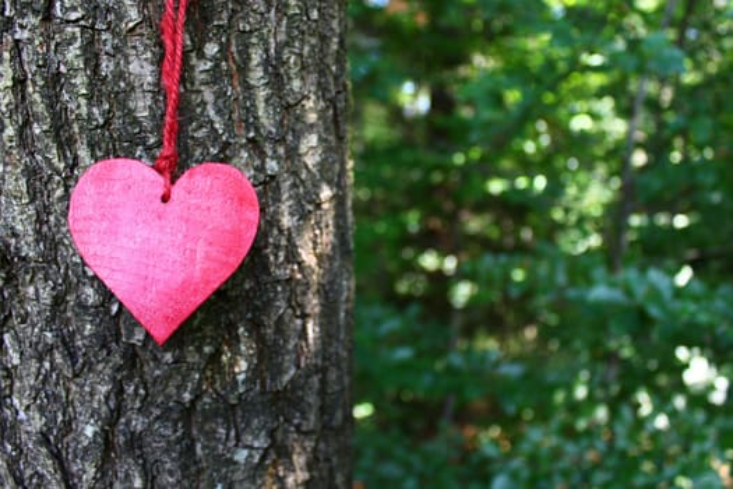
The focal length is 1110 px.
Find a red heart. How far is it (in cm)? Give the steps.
Position in the image: (162, 235)
Opposite edges: (71, 231), (253, 239)
Size in pixels = √((253 − 71)² + (239 − 231)²) = 182 px
Real size ≈ 7.8 cm
Depth = focal length × real size / size in pixels = 1110 × 7.8 / 182 = 47.6 cm
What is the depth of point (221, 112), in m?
0.490
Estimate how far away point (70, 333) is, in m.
0.490
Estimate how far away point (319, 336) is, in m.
0.547
